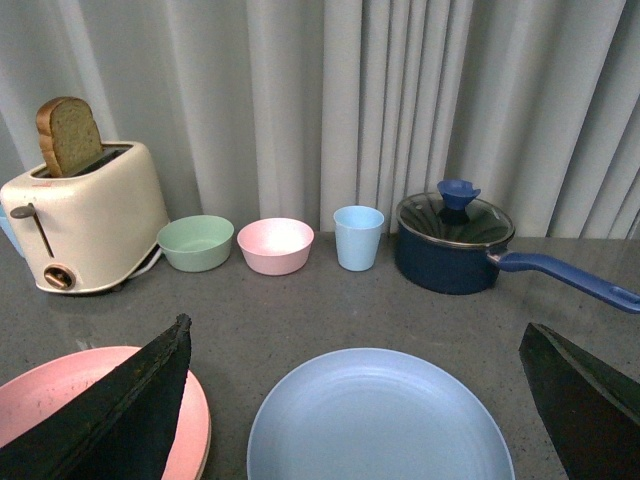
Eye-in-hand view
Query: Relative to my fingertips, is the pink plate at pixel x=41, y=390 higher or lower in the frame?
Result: Lower
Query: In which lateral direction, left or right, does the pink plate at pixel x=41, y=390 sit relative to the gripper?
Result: Left
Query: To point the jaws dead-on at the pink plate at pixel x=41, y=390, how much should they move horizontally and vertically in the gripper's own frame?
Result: 28.2 centimeters left, then 24.8 centimeters down
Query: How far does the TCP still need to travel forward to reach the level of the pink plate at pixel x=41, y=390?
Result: Approx. 18.7 centimeters
